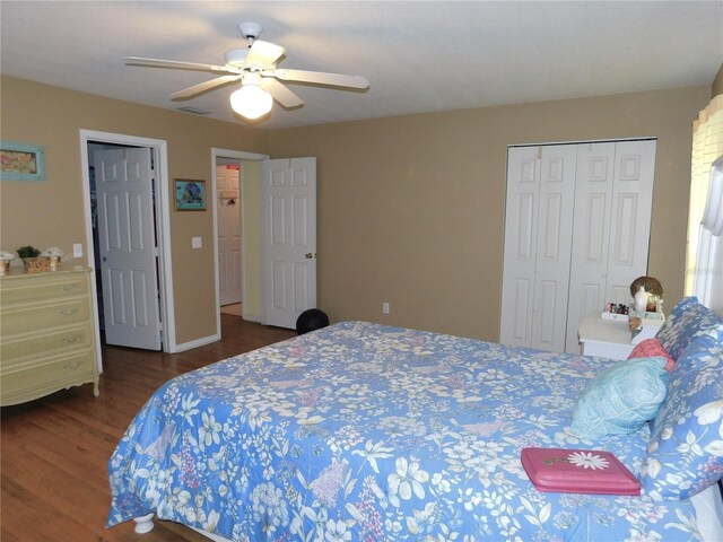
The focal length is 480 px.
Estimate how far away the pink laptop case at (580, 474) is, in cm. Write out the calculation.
Endpoints: (523, 468), (633, 474)
Actual span ≈ 32.9 cm
Apparent span = √((633 − 523)² + (474 − 468)²) = 110 px
Distance from the camera = focal length × actual span / apparent span = 480 × 32.9 / 110 = 143.6 cm
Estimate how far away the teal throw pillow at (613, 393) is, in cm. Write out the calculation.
Endpoints: (577, 400), (665, 400)
Actual span ≈ 30.5 cm
Apparent span = 665 − 577 = 88 px
Distance from the camera = focal length × actual span / apparent span = 480 × 30.5 / 88 = 166.4 cm
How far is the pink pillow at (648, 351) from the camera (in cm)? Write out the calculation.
Endpoints: (631, 351), (674, 364)
Actual span ≈ 19.5 cm
Apparent span = √((674 − 631)² + (364 − 351)²) = 45 px
Distance from the camera = focal length × actual span / apparent span = 480 × 19.5 / 45 = 208.0 cm
